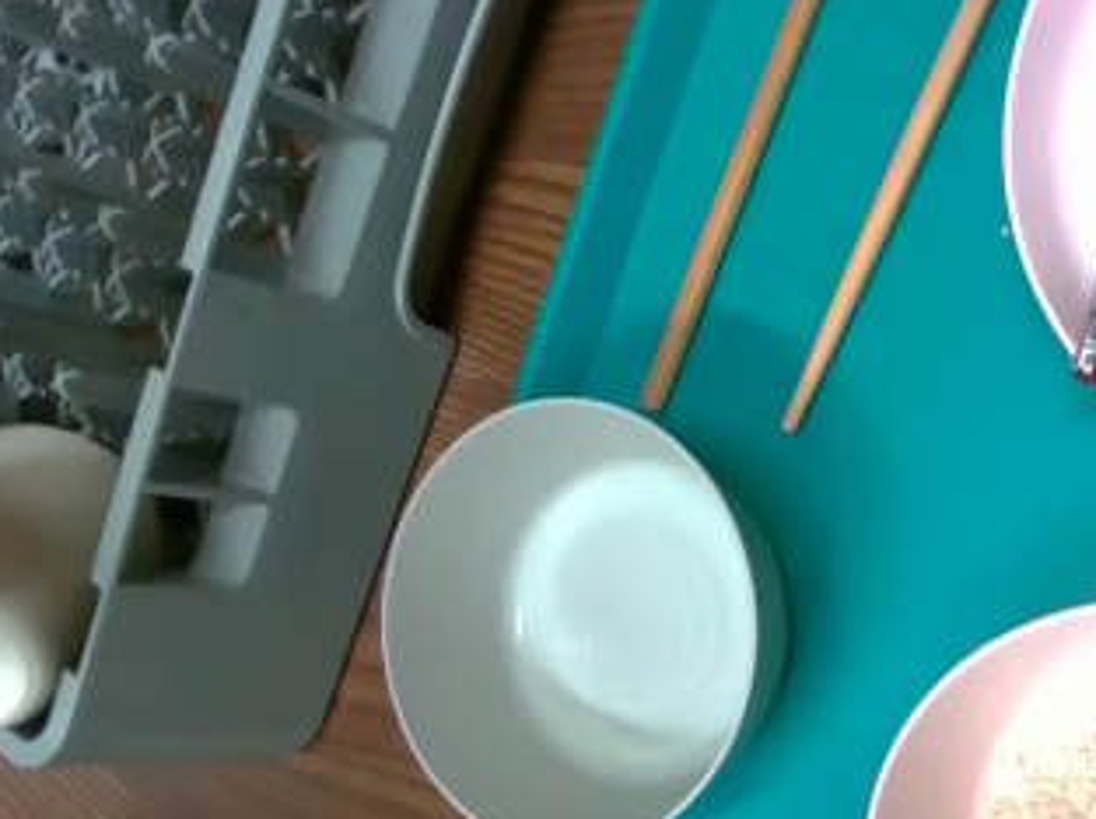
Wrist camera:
Q: For my lab report, what is the width of the white bowl at (x=583, y=586)? I need it in m. Roughly is fine. Just the number.
A: 0.11
Q: Which is nearer in depth, the teal tray at (x=971, y=505) or the white bowl at (x=583, y=586)?
A: teal tray
